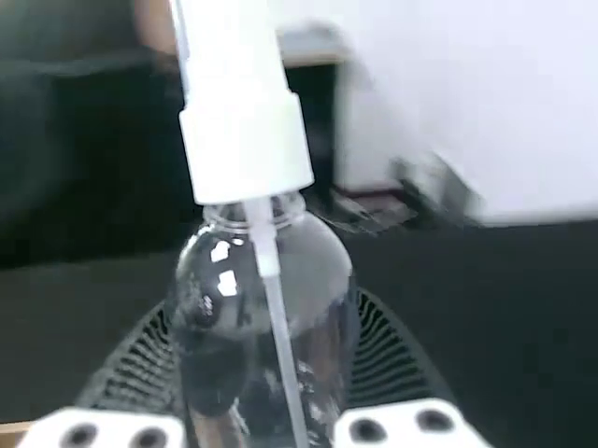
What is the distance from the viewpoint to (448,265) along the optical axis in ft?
1.214

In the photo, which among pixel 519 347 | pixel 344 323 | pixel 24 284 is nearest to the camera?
pixel 344 323

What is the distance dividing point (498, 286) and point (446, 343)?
3.16 inches

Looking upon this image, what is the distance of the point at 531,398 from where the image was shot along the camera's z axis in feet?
0.857

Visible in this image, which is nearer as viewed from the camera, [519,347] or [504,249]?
[519,347]

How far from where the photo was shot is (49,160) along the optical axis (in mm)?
593

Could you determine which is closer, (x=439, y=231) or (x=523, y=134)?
(x=439, y=231)

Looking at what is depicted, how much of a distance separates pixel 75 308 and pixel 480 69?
3.347 feet

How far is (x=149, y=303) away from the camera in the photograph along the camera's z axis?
0.341 m

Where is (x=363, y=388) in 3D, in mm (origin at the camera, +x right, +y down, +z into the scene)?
(15, 37, 92)

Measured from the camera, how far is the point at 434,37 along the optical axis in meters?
1.201

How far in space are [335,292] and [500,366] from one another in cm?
23.5

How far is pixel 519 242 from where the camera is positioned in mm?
390

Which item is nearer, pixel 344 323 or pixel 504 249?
pixel 344 323

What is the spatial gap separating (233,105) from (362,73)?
1521 millimetres

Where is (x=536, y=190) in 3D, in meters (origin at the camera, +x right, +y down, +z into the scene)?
(0.514, -0.059, 0.903)

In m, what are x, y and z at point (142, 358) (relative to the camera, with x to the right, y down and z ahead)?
(-0.034, 0.031, 0.095)

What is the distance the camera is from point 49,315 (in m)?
0.340

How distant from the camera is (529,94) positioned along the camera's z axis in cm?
87.3

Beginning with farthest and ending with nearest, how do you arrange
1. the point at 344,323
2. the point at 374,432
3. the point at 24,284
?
the point at 24,284, the point at 344,323, the point at 374,432

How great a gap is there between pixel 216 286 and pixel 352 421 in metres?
0.040

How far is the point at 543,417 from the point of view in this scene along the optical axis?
249mm

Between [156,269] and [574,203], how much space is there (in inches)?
31.12
